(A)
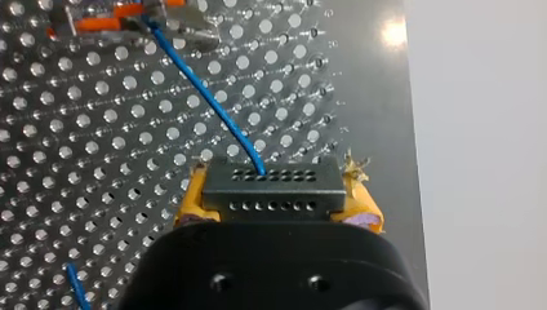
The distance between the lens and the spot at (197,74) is 10.8 inches.
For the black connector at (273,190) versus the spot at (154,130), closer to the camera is the black connector at (273,190).
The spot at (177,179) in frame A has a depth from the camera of 11.6 inches.
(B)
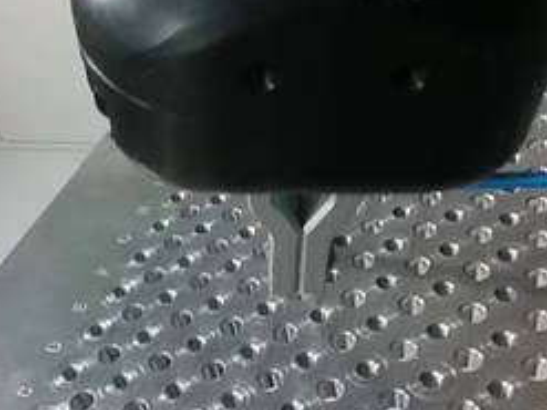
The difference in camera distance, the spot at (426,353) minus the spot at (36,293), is -1.9 inches.
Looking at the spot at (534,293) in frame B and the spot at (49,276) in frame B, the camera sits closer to the spot at (534,293) in frame B.
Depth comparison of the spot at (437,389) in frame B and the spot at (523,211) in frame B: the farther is the spot at (523,211) in frame B.
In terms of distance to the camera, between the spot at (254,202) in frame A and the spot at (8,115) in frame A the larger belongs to the spot at (8,115) in frame A.
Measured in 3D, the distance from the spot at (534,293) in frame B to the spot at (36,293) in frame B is 7.4 inches.
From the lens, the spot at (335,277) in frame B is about 10.0 inches away.
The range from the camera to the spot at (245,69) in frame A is 10.8 inches.
